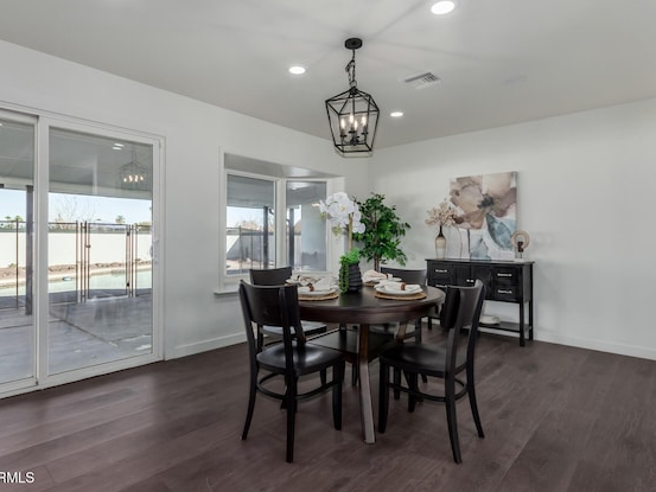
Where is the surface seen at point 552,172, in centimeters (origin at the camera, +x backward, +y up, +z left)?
(-428, 85, -260)

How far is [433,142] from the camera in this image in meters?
5.22

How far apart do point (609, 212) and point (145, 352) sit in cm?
495

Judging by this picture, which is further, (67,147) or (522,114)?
(522,114)

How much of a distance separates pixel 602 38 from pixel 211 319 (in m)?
4.15

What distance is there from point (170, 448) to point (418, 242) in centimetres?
415

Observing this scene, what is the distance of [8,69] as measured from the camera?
2729 mm

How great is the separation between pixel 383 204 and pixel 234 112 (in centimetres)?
261

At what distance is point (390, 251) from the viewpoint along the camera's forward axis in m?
5.21

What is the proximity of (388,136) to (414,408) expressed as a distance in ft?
12.1

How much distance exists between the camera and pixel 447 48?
277 cm

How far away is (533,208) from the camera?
4419 millimetres

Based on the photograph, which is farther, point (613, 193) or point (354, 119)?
point (613, 193)

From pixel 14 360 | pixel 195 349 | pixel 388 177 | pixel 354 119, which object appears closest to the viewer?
pixel 354 119

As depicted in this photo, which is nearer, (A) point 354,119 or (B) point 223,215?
(A) point 354,119

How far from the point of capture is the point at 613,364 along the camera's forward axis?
138 inches

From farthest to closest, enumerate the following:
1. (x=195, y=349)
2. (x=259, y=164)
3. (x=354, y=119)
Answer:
1. (x=259, y=164)
2. (x=195, y=349)
3. (x=354, y=119)

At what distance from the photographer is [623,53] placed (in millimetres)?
2818

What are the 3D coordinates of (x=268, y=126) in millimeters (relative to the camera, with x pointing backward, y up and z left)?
(-4508, 1459, 721)

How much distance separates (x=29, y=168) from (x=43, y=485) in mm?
2338

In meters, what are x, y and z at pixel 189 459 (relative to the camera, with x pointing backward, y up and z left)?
(-1.96, -1.14, 0.74)

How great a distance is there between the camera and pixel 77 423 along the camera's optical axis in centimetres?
235

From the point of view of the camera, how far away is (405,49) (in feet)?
9.14
